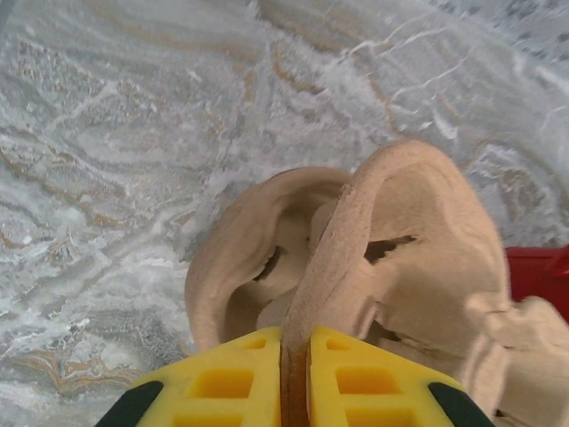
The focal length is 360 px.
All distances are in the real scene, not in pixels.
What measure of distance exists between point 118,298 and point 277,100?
18.3 centimetres

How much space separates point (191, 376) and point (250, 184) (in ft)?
0.678

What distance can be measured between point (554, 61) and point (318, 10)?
0.257m

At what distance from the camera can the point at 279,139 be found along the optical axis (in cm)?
27.5

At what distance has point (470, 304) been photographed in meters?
0.142

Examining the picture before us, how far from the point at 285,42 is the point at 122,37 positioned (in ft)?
0.397

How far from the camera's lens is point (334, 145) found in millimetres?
286

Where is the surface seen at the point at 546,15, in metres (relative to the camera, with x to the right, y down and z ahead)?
(0.240, -0.182, 0.320)

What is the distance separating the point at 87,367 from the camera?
9.04 inches

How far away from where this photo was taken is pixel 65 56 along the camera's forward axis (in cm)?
24.4

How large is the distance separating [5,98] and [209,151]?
13.3cm

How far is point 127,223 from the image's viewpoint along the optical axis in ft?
0.798

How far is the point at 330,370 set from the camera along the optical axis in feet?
0.220

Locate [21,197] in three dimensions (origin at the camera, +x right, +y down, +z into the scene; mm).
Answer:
(-169, -10, 230)

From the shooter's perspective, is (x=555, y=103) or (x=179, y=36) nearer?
(x=179, y=36)

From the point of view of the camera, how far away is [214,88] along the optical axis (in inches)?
10.50

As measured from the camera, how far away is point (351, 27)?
301 millimetres

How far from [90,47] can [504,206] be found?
0.361m

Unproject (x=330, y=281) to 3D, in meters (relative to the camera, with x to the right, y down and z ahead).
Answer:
(0.011, 0.017, 0.087)

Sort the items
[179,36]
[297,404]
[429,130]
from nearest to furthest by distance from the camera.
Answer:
1. [297,404]
2. [179,36]
3. [429,130]

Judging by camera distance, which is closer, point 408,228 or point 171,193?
point 408,228

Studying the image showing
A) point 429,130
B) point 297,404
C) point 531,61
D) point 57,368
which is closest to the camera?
point 297,404

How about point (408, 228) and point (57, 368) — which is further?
point (57, 368)
